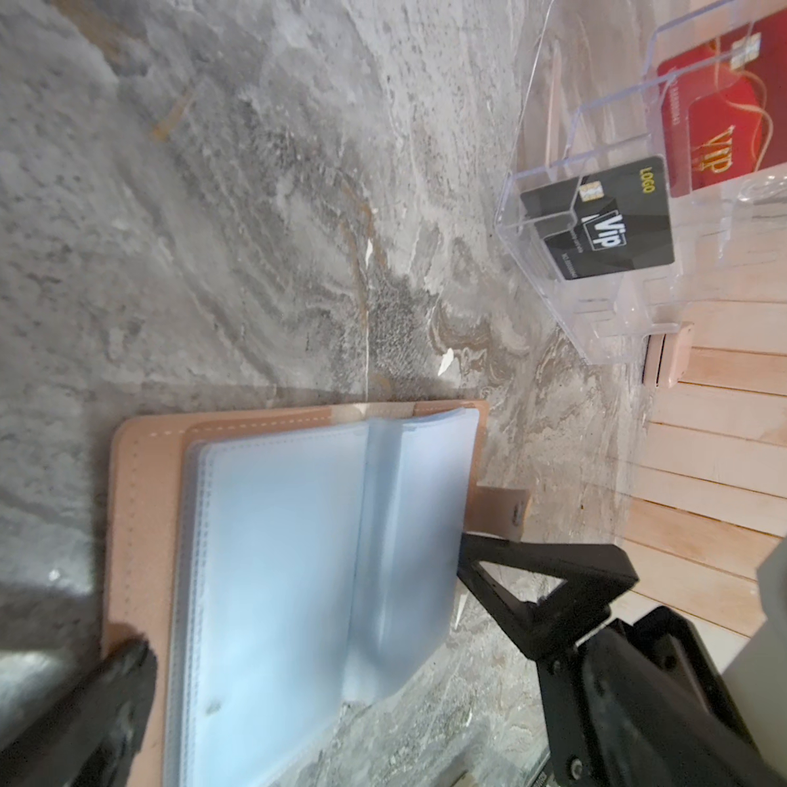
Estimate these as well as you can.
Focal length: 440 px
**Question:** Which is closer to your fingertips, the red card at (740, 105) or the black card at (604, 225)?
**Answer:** The black card

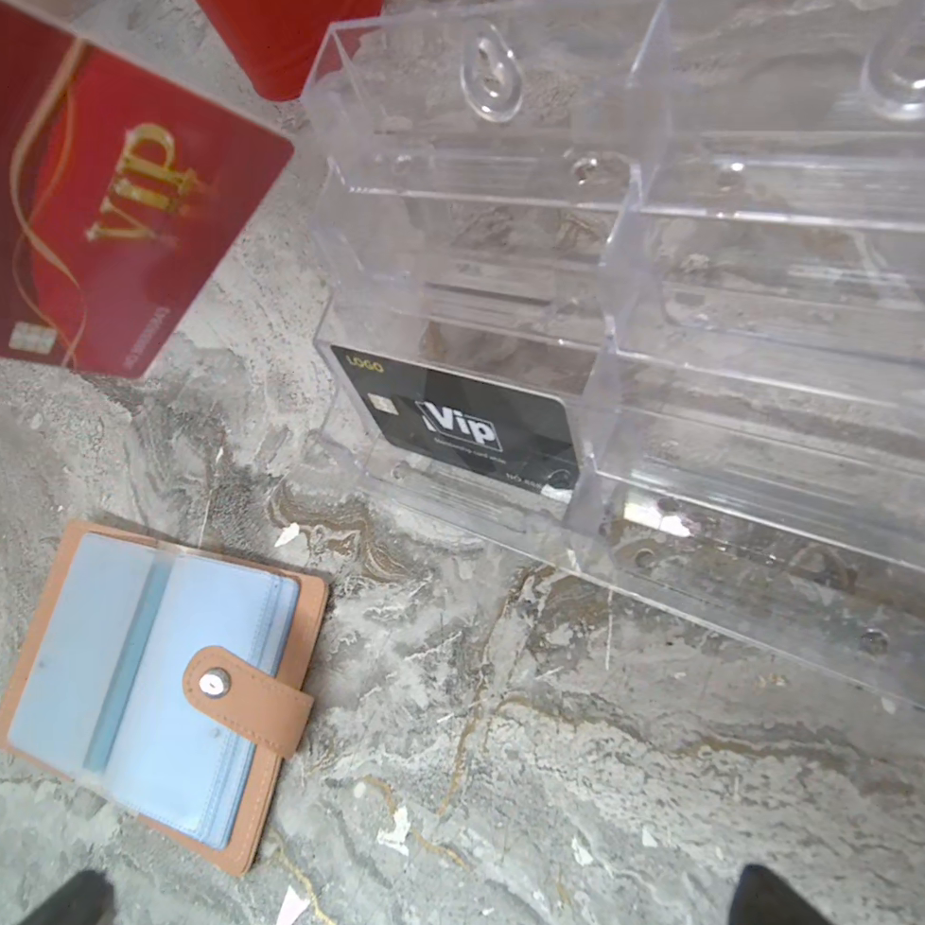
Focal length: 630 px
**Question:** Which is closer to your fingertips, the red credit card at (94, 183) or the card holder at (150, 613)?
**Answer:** The red credit card

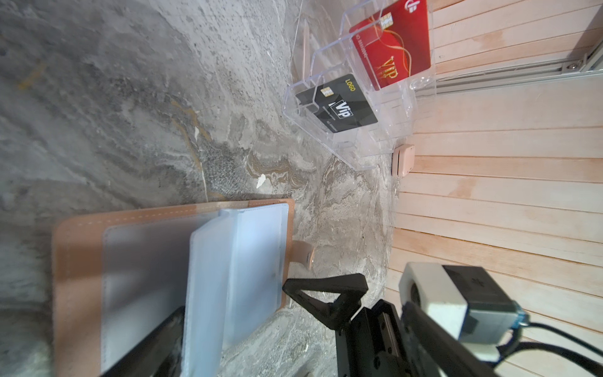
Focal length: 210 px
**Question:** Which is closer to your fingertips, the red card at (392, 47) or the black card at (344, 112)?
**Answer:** The black card

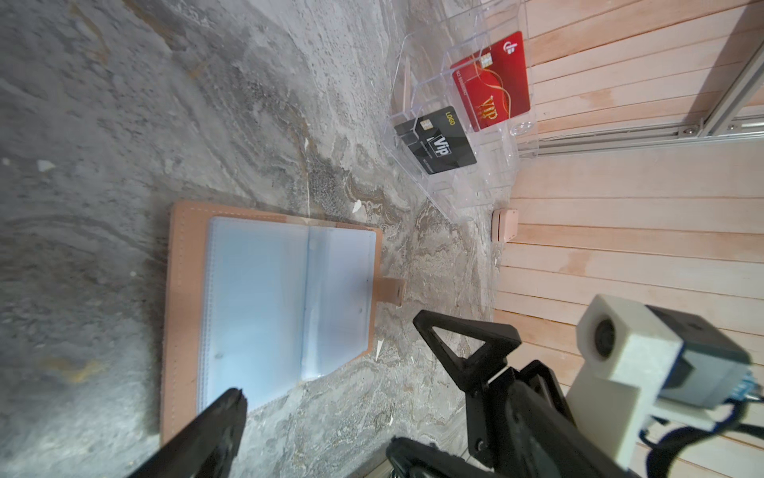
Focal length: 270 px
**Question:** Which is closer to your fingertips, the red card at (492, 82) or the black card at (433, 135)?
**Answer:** The black card

